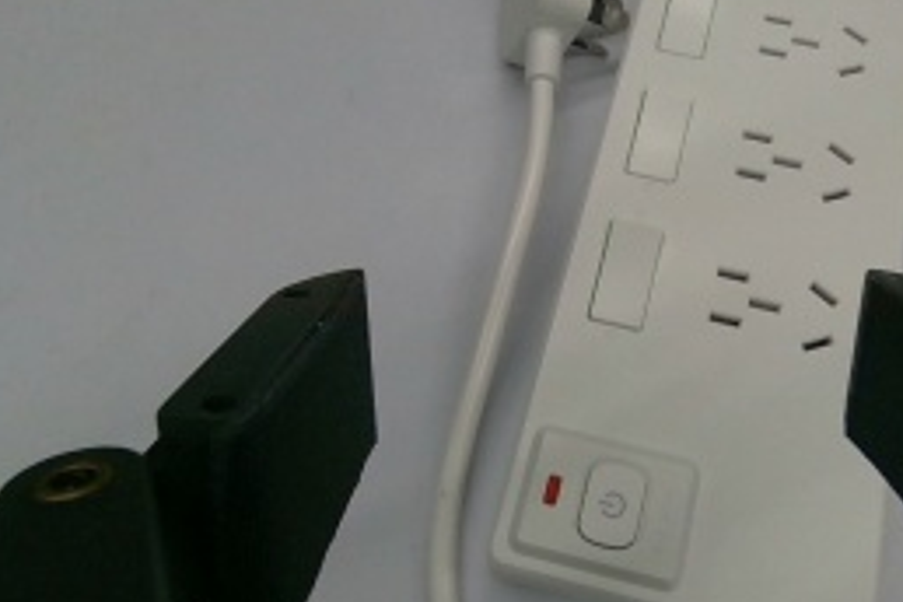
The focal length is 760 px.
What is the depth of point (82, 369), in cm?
20.7
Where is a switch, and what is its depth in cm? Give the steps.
Pixel: (610, 505)
Edges: (602, 547), (623, 462)
Size in the image = sqrt((623 - 602)**2 + (547 - 462)**2) = 88 px
Physical size ~ 1.9 cm
Distance = focal length * physical size / size in the image = 760 * 1.9 / 88 = 16.4 cm
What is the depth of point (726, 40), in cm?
22.4
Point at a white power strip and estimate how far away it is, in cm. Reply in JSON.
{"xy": [694, 502], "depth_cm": 17.2}
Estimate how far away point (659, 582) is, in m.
0.164
